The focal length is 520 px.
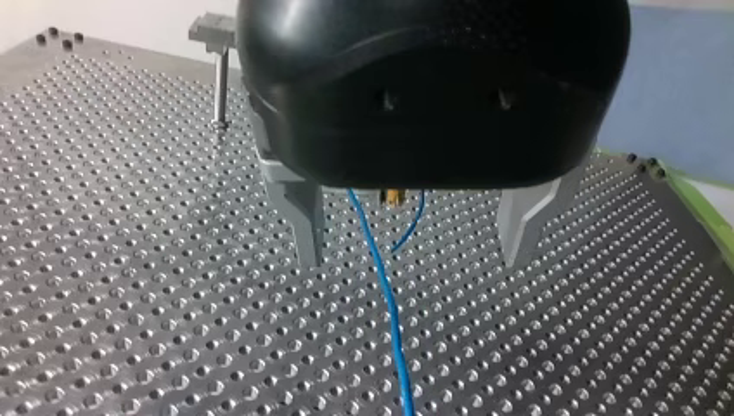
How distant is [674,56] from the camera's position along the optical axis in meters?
0.797

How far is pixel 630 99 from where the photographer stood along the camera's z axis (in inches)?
33.19

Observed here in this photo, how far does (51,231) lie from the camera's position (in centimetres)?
38.0

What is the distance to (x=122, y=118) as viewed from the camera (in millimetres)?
526

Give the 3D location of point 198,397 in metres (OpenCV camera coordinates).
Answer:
(-0.099, 0.098, 0.300)

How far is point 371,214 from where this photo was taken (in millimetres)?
484

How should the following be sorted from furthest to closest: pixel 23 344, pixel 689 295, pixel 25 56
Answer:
1. pixel 25 56
2. pixel 689 295
3. pixel 23 344

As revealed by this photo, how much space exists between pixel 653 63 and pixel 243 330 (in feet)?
2.522

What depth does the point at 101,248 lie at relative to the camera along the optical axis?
0.377 meters

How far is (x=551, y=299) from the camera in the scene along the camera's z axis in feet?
1.442

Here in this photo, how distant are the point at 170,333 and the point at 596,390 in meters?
0.289

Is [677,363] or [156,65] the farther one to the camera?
[156,65]

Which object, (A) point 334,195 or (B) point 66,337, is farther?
(A) point 334,195

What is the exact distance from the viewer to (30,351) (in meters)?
0.300

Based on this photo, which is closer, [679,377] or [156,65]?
[679,377]

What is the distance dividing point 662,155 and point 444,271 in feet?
1.878

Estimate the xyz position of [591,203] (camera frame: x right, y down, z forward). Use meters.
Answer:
(0.245, -0.023, 0.592)

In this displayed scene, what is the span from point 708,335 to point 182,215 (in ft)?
1.475

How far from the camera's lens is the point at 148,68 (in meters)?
0.628

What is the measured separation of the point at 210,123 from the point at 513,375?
390mm

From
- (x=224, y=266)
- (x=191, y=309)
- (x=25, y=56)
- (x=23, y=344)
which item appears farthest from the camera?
(x=25, y=56)

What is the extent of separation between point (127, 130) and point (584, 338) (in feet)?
1.480

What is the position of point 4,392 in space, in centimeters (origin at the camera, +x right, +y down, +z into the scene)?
(-19.5, 8.9, 27.7)
